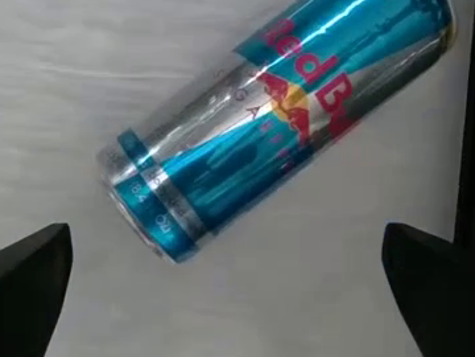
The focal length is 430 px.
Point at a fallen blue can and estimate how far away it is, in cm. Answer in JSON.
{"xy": [280, 95], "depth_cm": 14.2}
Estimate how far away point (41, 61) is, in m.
0.18
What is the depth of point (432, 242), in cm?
9.3
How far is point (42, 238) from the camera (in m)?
0.09
